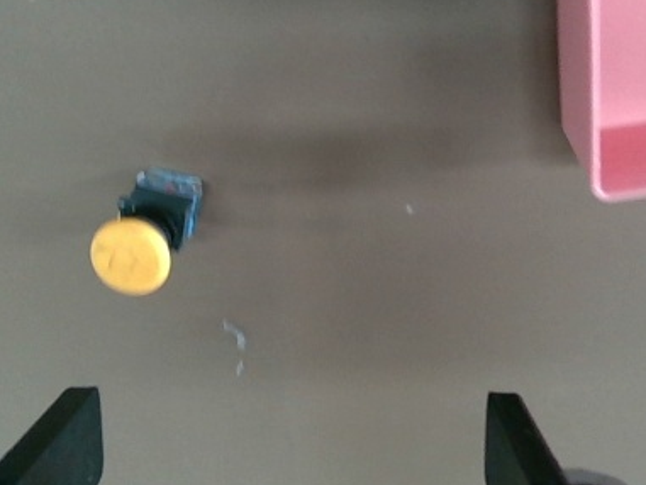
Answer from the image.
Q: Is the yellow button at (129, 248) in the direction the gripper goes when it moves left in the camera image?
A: Yes.
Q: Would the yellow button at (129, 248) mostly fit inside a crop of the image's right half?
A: No.
